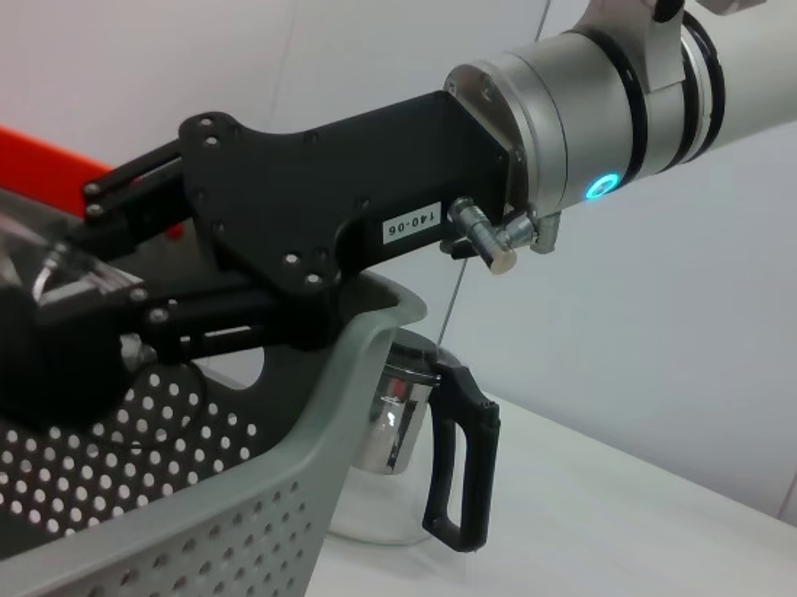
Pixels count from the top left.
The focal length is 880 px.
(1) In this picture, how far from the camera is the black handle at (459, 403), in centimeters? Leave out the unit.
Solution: 51.9
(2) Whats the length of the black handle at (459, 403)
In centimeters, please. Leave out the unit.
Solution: 11.0
